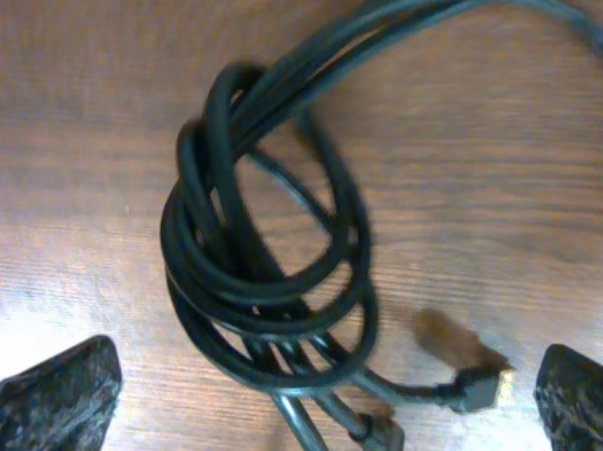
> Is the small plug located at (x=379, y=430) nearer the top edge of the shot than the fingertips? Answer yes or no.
no
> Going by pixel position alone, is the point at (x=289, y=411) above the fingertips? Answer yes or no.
no
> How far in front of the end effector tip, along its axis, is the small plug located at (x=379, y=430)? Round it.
4 centimeters
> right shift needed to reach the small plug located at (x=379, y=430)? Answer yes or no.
yes
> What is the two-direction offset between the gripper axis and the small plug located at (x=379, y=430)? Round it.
right: 2 centimeters and down: 7 centimeters
